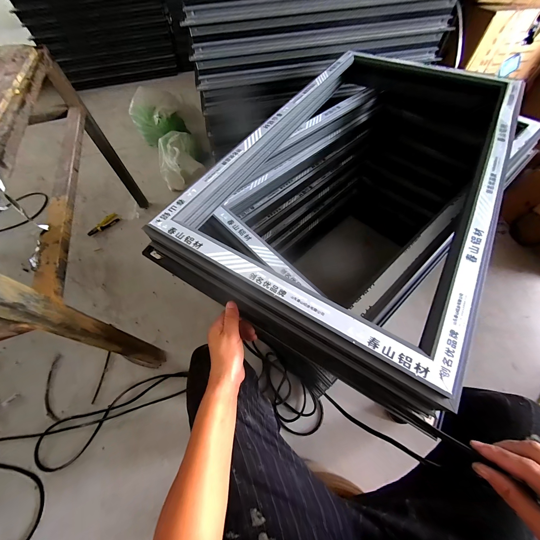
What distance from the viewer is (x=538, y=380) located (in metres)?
0.90

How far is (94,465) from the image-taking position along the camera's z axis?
78.7 cm

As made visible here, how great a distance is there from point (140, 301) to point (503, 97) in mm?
1402

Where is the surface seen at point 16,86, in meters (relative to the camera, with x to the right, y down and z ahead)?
(-0.677, -0.489, 0.615)

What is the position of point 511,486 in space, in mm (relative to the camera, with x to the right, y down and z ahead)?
(243, 218, 232)

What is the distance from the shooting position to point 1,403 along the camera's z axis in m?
0.85

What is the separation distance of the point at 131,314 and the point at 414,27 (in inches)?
62.25

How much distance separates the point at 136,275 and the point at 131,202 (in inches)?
22.58

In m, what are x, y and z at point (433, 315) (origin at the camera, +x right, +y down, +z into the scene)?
(0.218, 0.061, 0.308)

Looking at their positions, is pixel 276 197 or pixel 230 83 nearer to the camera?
pixel 276 197

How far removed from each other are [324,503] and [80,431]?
0.91m

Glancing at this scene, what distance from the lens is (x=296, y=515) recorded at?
359mm

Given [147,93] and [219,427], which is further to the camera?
[147,93]

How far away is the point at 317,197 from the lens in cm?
94.9

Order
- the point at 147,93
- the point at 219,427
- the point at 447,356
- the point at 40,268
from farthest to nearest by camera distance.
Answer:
the point at 147,93 > the point at 40,268 > the point at 219,427 > the point at 447,356

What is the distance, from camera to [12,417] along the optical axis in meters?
0.84

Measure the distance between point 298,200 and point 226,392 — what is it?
70.9cm

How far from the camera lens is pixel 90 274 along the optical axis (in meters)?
1.25

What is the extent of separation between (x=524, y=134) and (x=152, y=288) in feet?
4.63

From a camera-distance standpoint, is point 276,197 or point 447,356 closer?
point 447,356

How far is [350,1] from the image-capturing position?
808mm

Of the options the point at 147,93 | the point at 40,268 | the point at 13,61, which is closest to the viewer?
the point at 40,268

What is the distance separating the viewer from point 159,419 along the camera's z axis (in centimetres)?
89.0
